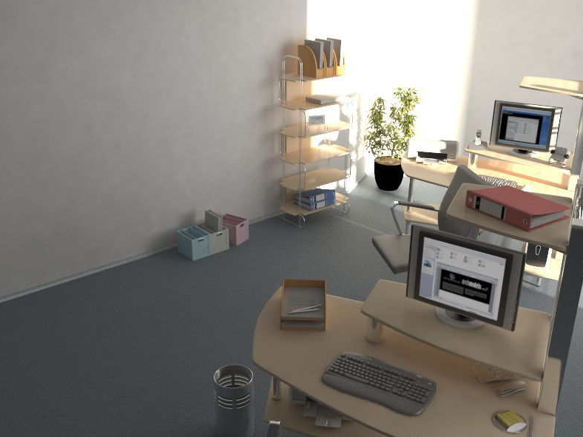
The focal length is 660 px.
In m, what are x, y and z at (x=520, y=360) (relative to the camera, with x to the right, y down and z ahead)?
(0.96, 0.59, 2.73)

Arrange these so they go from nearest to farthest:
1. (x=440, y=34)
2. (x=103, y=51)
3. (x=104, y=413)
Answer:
(x=104, y=413) → (x=103, y=51) → (x=440, y=34)

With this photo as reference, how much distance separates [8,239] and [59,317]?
696 mm

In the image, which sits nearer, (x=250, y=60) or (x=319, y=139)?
(x=250, y=60)

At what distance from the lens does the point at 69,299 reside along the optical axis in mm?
4941

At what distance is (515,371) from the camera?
2.67 meters

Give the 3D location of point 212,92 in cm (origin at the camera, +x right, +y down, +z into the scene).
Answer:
(-66, -107, 554)

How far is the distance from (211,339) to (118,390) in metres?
0.74

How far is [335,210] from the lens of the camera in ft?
21.5

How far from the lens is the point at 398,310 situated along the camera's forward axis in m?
3.10

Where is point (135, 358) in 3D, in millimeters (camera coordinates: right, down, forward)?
(-1010, 907, 4245)

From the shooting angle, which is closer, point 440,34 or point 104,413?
point 104,413

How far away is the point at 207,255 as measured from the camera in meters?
5.61

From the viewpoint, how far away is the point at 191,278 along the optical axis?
17.2 feet

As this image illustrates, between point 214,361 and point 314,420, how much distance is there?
111cm

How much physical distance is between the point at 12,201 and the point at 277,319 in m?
2.49

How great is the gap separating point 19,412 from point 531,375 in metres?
2.81

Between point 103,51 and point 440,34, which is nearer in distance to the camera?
point 103,51

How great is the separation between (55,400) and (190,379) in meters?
0.79

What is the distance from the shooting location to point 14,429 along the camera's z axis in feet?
11.9

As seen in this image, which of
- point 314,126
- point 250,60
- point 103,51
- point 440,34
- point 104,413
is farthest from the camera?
point 440,34

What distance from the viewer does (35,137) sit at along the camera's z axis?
15.4ft

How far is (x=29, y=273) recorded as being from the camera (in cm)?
500
